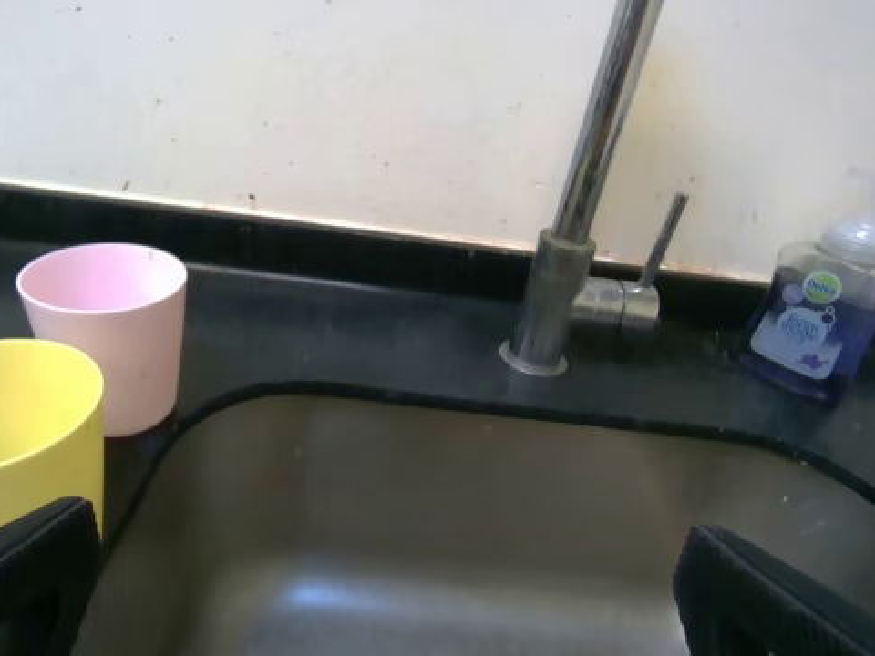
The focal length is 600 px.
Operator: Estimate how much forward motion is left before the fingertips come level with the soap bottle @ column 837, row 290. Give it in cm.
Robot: Roughly 29.9 cm.
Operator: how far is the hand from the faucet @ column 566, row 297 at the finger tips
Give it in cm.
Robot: 30.5 cm from the fingertips.
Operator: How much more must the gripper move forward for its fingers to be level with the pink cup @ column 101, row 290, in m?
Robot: 0.201 m from the fingertips.
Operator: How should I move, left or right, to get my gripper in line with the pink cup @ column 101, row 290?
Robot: I'd say left.
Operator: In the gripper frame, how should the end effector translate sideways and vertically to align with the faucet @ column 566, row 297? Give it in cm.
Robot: In the end effector's frame, pointing the fingers straight at the faucet @ column 566, row 297 calls for a shift of 10.7 cm to the right and 8.2 cm down.
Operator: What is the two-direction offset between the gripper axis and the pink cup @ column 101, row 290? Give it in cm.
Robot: In the end effector's frame, pointing the fingers straight at the pink cup @ column 101, row 290 calls for a shift of 14.8 cm to the left and 4.6 cm down.
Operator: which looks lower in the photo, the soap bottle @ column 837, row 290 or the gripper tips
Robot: In the photo, the gripper tips appear lower than the soap bottle @ column 837, row 290.
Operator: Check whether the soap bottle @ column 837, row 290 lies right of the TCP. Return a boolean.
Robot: True
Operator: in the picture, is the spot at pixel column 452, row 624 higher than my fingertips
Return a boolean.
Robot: False.
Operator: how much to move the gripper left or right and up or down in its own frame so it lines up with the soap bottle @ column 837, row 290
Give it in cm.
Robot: Move 29.6 cm to the right and 8.6 cm down.
